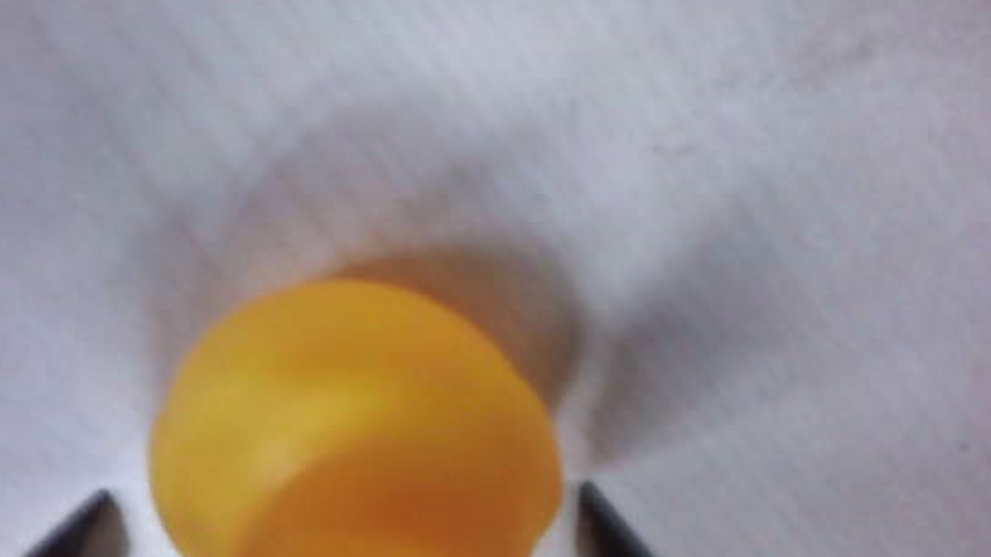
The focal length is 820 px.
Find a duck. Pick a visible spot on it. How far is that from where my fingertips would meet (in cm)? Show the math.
Where the fingertips would meet: at (354, 496), depth ≈ 9.6 cm
Duck: at (358, 440), depth ≈ 8.0 cm
Ahead = object depth - fingertip depth = 8.0 - 9.6 = -1.6 cm
Right of the fingertips ≈ 0.2 cm
Down from the fingertips ≈ -1.2 cm
Straight-line distance = √(ahead² + right² + down²) = √((-1.6)² + 0.2² + (-1.2)²) = 2.0 cm
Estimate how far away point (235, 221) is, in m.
0.10
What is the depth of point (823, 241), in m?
0.09
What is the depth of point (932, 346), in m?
0.10
